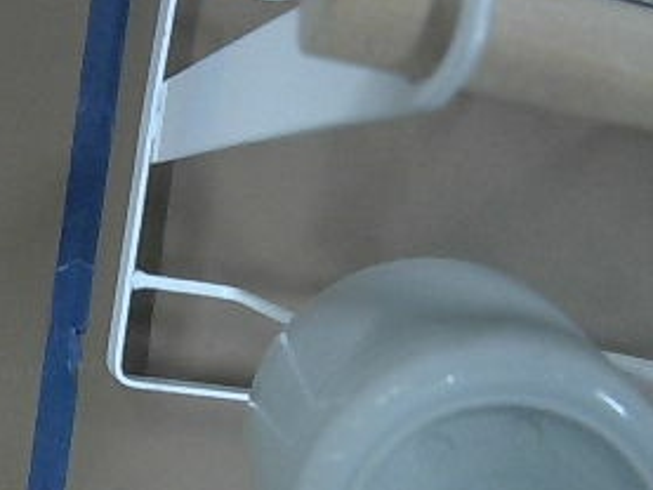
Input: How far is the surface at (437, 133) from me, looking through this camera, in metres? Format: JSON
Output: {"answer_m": 0.311}
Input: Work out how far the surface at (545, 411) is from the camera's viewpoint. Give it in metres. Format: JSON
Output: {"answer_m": 0.150}
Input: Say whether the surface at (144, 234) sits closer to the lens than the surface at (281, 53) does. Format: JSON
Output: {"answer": false}
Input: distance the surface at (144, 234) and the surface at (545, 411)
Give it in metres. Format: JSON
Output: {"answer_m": 0.155}
